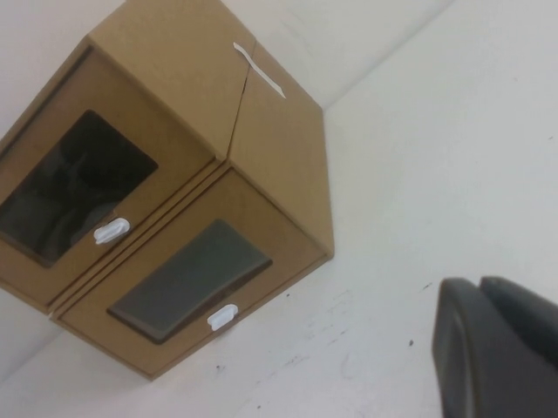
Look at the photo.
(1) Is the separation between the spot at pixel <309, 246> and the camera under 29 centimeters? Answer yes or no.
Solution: No.
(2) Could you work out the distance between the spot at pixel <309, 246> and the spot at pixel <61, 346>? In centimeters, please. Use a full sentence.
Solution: A string stretched from the spot at pixel <309, 246> to the spot at pixel <61, 346> would measure 71.8 centimeters.
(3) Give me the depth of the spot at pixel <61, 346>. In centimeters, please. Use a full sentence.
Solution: The spot at pixel <61, 346> is at a depth of 102.9 centimeters.
